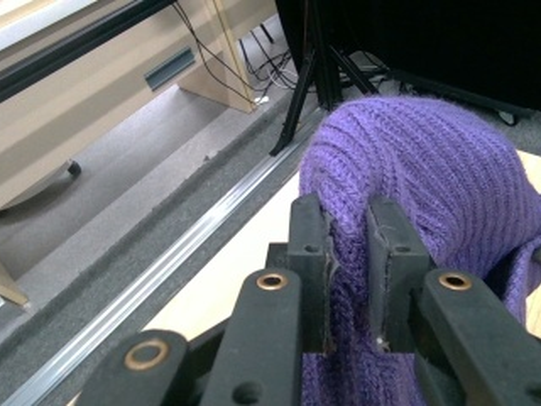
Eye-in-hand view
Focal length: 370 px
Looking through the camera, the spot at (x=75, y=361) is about 3.7 ft away.
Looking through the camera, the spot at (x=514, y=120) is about 4.2 ft away.
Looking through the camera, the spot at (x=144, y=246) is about 4.3 ft away.
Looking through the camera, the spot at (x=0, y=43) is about 3.3 ft away.
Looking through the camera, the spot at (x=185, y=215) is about 4.5 ft away.
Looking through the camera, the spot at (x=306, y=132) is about 4.9 ft away.
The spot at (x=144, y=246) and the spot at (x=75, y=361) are 1.3 ft apart.
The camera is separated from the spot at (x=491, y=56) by 3.8 ft.
